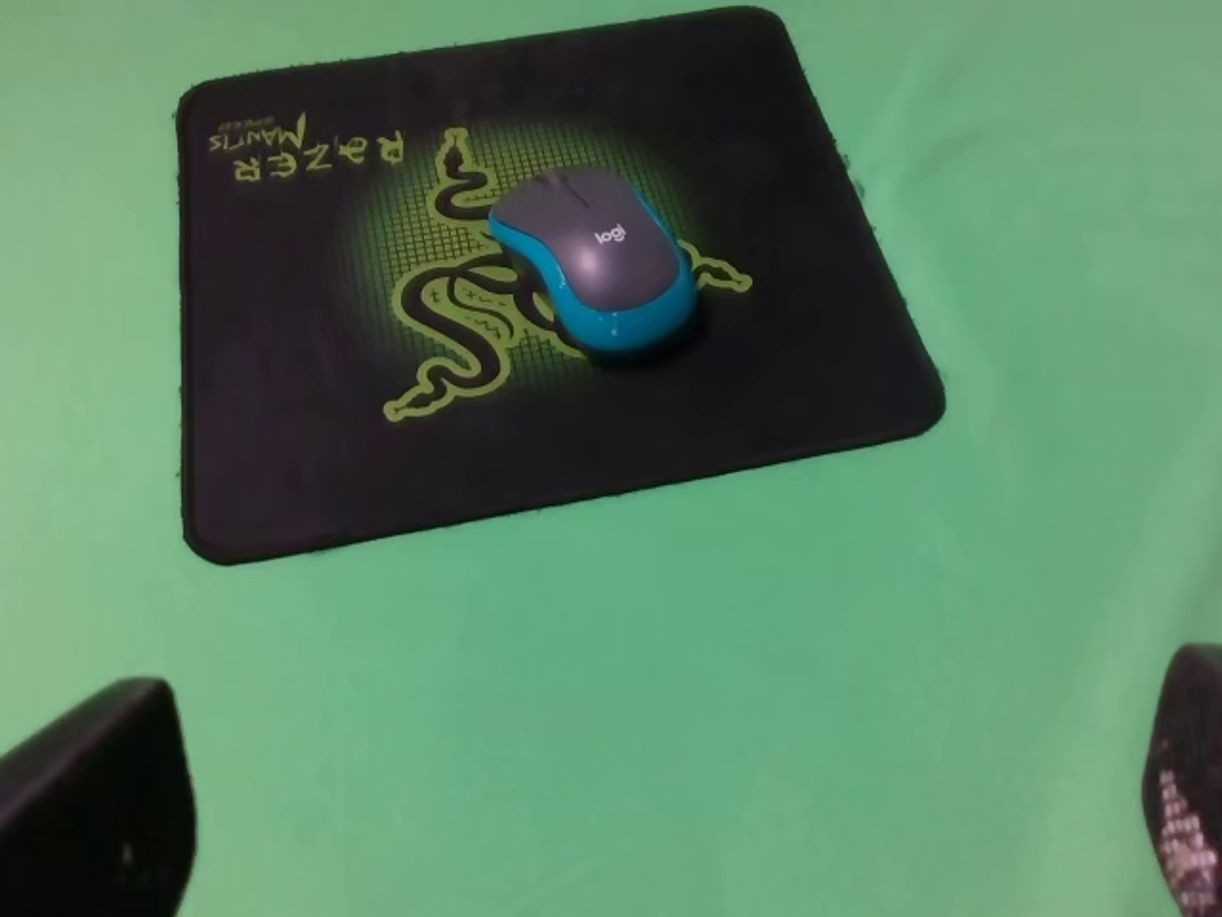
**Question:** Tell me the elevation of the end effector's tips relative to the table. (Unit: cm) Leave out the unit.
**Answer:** 22.9

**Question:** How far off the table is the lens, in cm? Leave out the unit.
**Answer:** 35.0

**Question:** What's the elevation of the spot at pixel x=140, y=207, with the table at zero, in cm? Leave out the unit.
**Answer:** 0.0

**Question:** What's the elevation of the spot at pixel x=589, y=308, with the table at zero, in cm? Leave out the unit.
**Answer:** 2.7

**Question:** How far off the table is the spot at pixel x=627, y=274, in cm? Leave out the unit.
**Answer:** 3.4

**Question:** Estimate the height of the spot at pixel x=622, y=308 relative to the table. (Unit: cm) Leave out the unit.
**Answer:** 2.8

